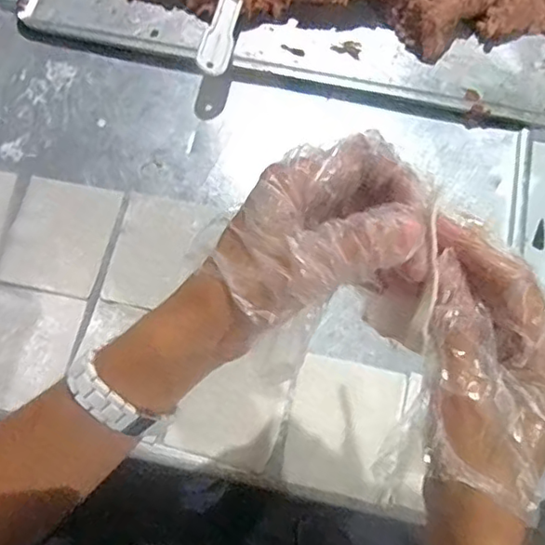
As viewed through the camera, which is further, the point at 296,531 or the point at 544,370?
the point at 296,531

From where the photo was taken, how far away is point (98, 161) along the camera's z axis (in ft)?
1.535

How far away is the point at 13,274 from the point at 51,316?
4.2 centimetres

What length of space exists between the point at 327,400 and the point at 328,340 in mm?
41

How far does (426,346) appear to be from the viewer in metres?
0.259

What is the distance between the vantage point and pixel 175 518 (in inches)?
19.22

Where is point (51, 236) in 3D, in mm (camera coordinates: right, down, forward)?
(-166, -27, 448)

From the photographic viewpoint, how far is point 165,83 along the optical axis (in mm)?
488

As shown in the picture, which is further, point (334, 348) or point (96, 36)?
point (96, 36)

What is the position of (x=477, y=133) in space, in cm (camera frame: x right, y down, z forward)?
(15.8, -10.7, 46.6)

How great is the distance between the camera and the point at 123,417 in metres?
0.272

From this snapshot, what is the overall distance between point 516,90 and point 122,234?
32.5 centimetres

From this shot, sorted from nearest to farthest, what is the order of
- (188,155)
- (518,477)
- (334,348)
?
(518,477) < (334,348) < (188,155)

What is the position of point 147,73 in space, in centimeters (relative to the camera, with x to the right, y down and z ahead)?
(-10.3, -16.3, 48.9)

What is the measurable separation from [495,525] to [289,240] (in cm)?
13.7

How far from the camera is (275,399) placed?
41.1cm

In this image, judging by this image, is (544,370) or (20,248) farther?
(20,248)

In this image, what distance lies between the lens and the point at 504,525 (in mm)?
239

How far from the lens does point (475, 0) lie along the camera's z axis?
1.548 ft

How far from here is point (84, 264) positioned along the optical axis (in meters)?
0.442

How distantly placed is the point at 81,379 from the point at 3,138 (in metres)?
0.289

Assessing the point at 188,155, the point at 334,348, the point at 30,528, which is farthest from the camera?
the point at 188,155

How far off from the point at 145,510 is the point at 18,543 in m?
0.201
